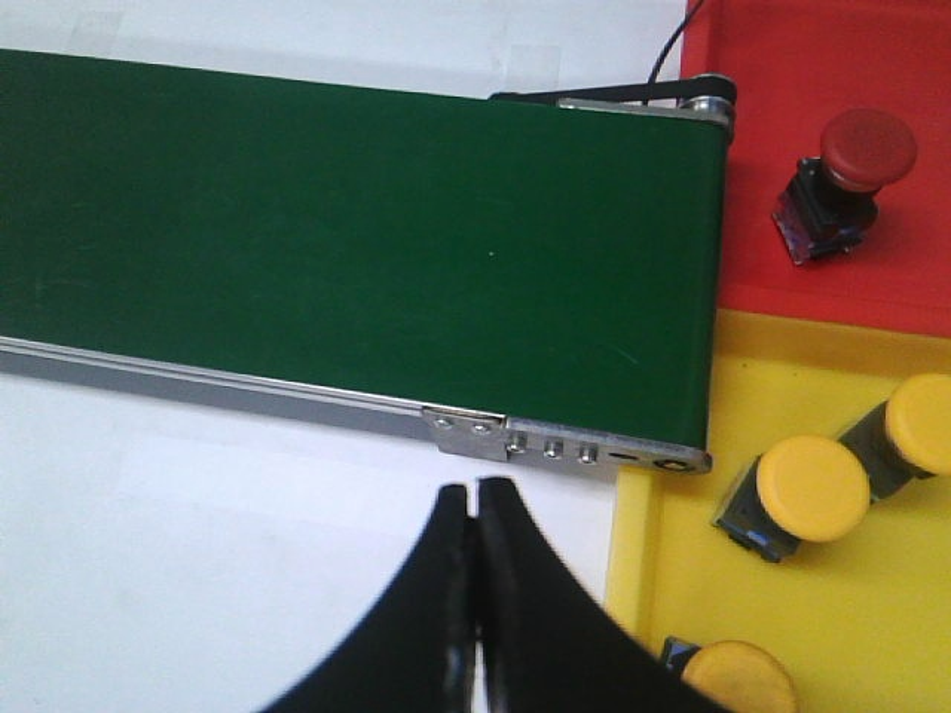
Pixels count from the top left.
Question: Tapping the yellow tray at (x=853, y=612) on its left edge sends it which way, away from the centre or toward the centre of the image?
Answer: Away from the centre

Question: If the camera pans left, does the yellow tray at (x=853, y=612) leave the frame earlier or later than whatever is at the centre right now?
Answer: Earlier

